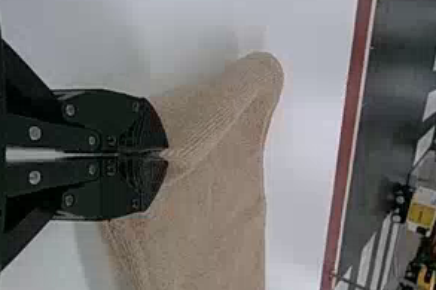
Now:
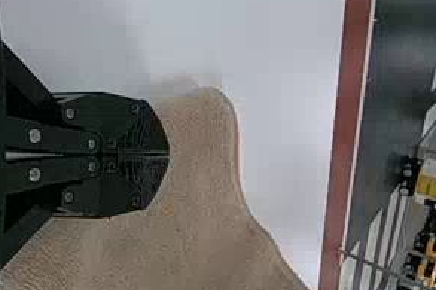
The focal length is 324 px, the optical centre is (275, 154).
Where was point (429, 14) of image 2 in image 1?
[421, 47]
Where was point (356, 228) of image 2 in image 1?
[348, 252]
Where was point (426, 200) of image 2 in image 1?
[418, 227]
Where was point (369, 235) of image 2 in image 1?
[362, 261]
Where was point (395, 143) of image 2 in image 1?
[388, 169]
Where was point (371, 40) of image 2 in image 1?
[367, 67]
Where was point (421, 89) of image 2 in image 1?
[413, 120]
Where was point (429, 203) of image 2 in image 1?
[421, 230]
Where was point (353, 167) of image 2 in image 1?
[347, 190]
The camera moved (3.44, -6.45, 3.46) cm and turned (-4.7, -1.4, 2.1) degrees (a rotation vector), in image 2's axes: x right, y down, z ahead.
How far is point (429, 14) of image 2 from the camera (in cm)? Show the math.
Same point in image 1: (421, 47)
Lens distortion: small
Corrected for the turn = (421, 47) rotated by (4.7, 1.4, -2.1) degrees = (431, 9)
Disparity in y = 9 − 14 = -5 px, too small to triangulate
Depth by eye ≈ 444.9 cm
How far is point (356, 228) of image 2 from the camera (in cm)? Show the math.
Same point in image 1: (348, 252)
Lens distortion: small
Corrected for the turn = (348, 252) rotated by (4.7, 1.4, -2.1) degrees = (358, 221)
Disparity in y = 221 − 228 = -7 px, too small to triangulate
Depth by eye ≈ 400.6 cm
